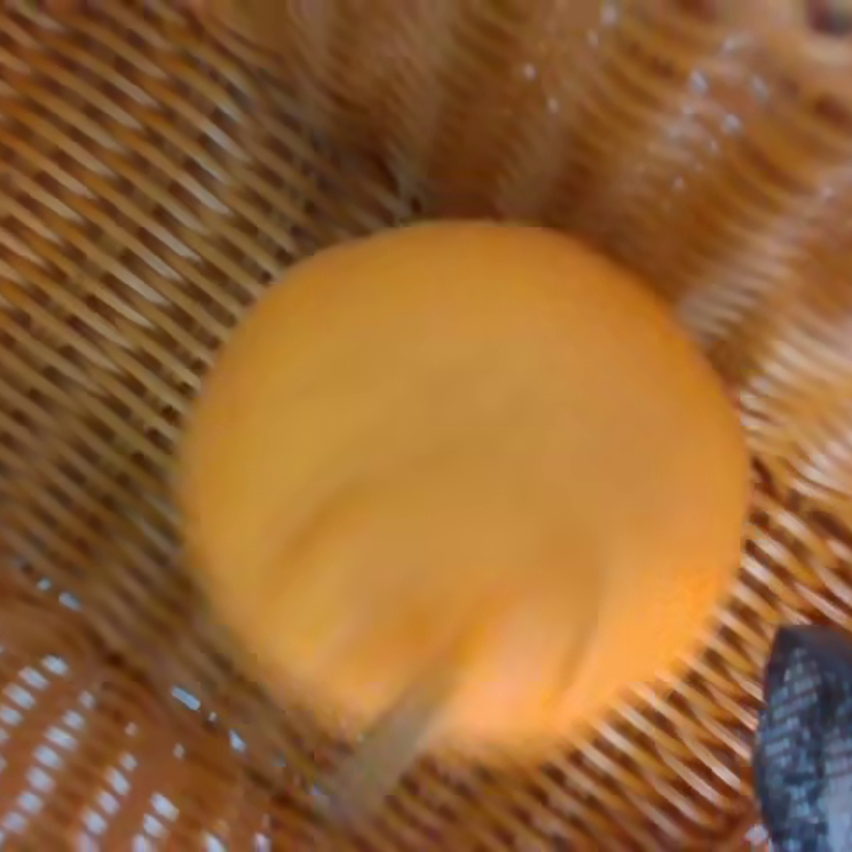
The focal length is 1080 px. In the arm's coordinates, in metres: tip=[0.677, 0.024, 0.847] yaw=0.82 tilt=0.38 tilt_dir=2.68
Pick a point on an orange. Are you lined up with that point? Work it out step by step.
Orange: at (465, 469)
Going straight down, the gripper lands at: (370, 551)
Gap right in the image ≈ 0.016 m
Gap up in the image ≈ 0.022 m
Image right, in the arm's axes = (cos(yaw), sin(yaw)) = (cos(0.82), sin(0.82)) = (0.682, 0.731)
Image up, in the arm's axes = (-sin(yaw), cos(yaw)) = (-0.731, 0.682)
Move = gap right × image right + gap up × image up = 0.016 × (0.682, 0.731) + 0.022 × (-0.731, 0.682) = (-0.005, 0.027) m
Goal = tip + move = (0.677, 0.024) + (-0.005, 0.027) = (0.672, 0.051) m
Distance to move = √((-0.005)² + 0.027²) = 0.027 m
Lined up (within 0.02 m)? 0.027 ≥ 0.02, so no
